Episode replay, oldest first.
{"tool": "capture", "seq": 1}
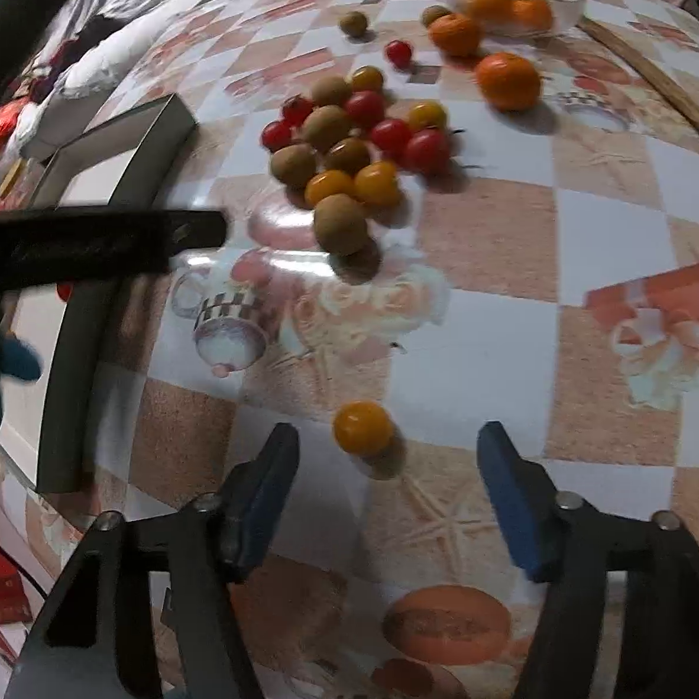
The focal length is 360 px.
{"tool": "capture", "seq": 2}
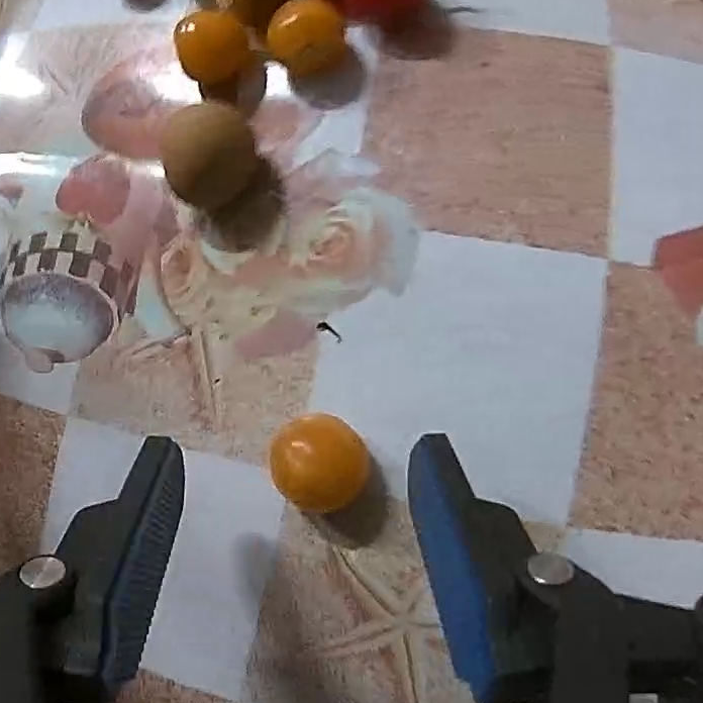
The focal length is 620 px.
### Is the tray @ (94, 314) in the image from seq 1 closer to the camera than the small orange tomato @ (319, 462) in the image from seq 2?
Nope.

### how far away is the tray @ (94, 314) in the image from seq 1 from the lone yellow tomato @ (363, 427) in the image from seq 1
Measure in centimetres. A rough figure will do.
18 centimetres.

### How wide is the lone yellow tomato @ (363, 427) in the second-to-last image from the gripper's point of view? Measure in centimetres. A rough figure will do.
2 centimetres.

